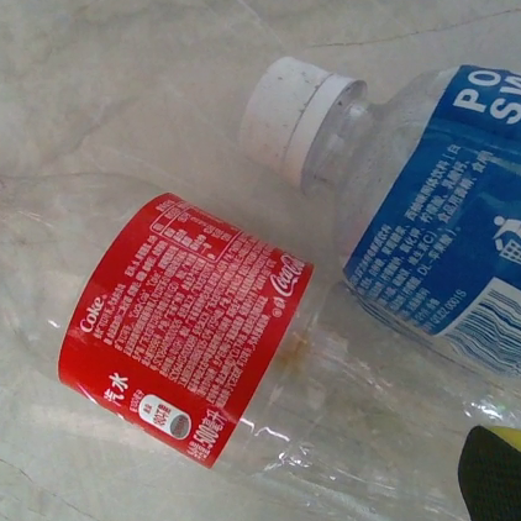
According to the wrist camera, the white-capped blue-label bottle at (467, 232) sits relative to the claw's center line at 3.8 cm up.
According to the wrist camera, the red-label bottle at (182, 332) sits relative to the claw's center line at 1.2 cm up.
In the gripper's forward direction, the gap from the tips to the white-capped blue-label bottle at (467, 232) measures 2.0 cm.
